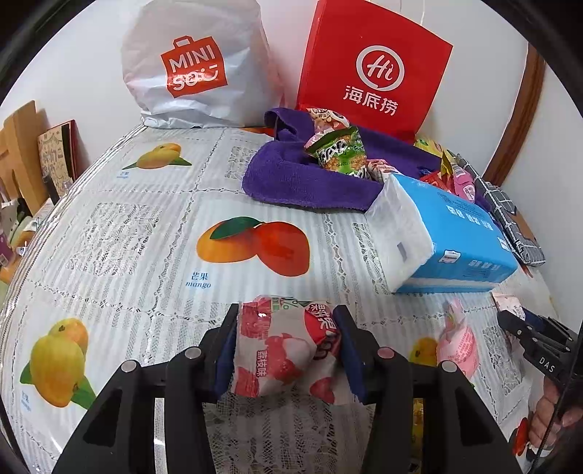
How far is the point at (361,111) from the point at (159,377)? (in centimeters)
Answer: 41.0
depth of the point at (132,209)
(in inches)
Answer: 6.3
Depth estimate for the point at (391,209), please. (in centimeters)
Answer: 16.4
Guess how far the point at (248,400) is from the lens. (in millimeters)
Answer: 93
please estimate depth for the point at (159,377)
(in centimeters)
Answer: 6.5
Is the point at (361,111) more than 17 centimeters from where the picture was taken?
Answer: yep
